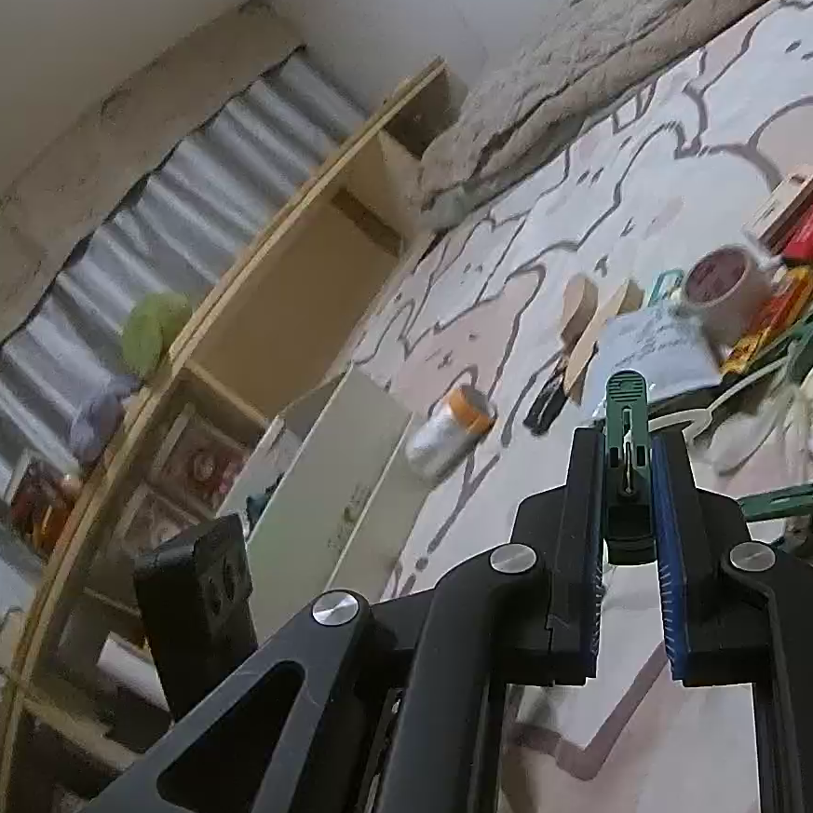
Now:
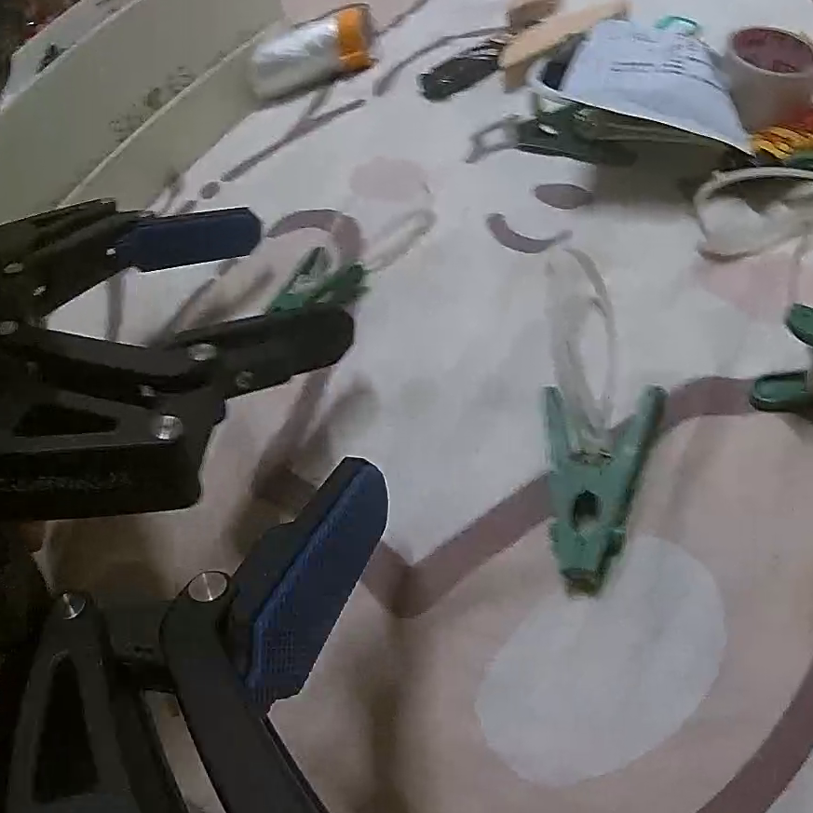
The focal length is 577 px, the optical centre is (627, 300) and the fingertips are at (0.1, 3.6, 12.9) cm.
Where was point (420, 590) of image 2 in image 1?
[592, 762]
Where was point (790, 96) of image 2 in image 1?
[747, 301]
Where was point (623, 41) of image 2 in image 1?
[617, 341]
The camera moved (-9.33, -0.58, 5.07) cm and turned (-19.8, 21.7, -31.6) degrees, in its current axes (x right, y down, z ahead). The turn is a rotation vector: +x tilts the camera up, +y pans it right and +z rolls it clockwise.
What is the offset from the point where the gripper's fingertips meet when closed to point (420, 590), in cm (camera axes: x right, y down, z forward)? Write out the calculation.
In image 1: (592, 762)
Lens distortion: too large to triangulate
Depth by eye ≈ 12.0 cm
Right of the camera ≈ -5.0 cm
Down from the camera ≈ 7.0 cm
From the fingertips = (right, down, depth) − fingertips = (-5.0, 7.0, 12.0) − (0.1, 3.6, 12.9) = (-5.1, 3.4, -0.9) cm
Between the fingers? no
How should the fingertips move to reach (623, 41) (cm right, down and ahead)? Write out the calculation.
In image 1: (617, 341)
Lens distortion: large, but it mostly cancels out here
With the camera's turn undone = (617, 341) rotated by (19.8, -21.7, 31.6) degrees = (426, 62)
Shift in x = 426 − 623 = -197 px
Pixels from centre = 426 − 627 = -201 px
Depth = (focal length × move right − pixels from centre × move ahead) ÷ shift = (577 × (-9.33) − (-201) × 5.07) ÷ (-197) = (-5383.41 − (-1019.07)) ÷ (-197) = -4364.34 ÷ (-197) = 22.2 cm
Right of the camera ≈ -0.2 cm
Down from the camera ≈ -10.7 cm
From the fingertips = (right, down, depth) − fingertips = (-0.2, -10.7, 22.2) − (0.1, 3.6, 12.9) = (-0.3, -14.3, 9.3) cm
Between the fingers? no
